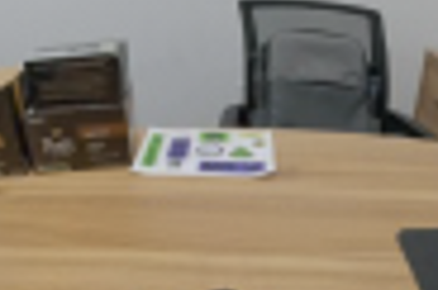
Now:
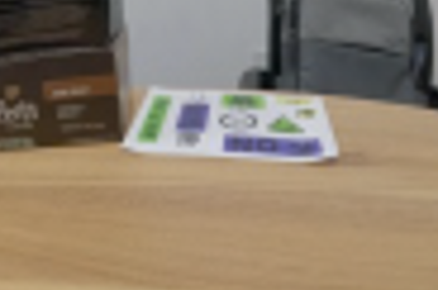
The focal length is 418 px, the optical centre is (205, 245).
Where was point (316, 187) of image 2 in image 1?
[257, 192]
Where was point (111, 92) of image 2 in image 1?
[123, 134]
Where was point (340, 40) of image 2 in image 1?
[303, 79]
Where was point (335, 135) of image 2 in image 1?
[276, 157]
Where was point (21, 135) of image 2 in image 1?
[61, 161]
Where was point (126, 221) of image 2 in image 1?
[135, 214]
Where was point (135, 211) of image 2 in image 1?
[141, 209]
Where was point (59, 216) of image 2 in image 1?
[92, 213]
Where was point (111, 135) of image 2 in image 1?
[123, 162]
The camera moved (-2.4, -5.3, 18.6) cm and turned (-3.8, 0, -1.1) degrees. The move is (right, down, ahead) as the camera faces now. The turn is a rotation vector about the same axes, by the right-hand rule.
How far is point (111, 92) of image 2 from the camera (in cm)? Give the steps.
Match in image 1: (123, 134)
Lens distortion: too large to triangulate
Estimated depth ≈ 34.7 cm
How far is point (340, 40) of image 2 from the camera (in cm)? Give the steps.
Match in image 1: (303, 79)
Lens distortion: too large to triangulate
Estimated depth ≈ 73.9 cm
